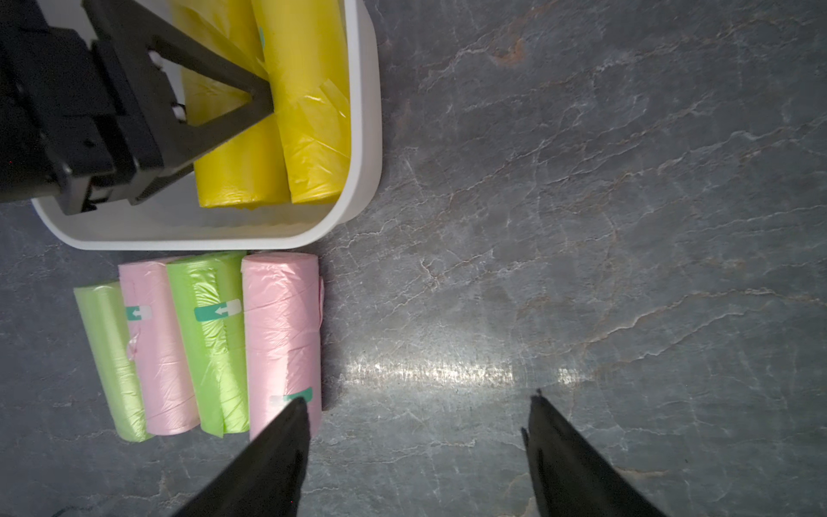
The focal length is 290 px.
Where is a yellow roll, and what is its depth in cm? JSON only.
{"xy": [300, 26], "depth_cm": 15.7}
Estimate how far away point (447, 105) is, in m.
0.191
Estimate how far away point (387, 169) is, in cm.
20.5
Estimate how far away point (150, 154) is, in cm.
11.5
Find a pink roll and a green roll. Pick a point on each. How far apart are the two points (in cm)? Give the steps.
Pink roll: at (156, 345), depth ≈ 21.8 cm
Green roll: at (205, 278), depth ≈ 20.2 cm
Offset across the image ≈ 6.8 cm
Depth offset = 21.8 - 20.2 = 1.6 cm
Total distance = √(offset across the image² + depth offset²) = √(6.8² + 1.6²) = 7.0 cm
